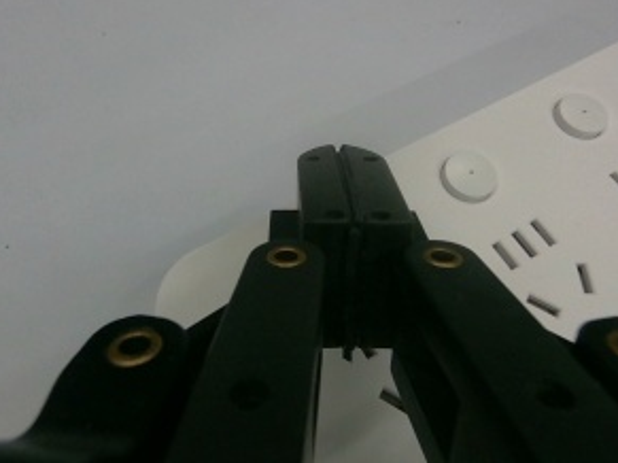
Prompt: Estimate the round switch at (466, 170)'s real width, not how big it looks in the image. Tell me briefly.
Response: Close to 0.6 inches.

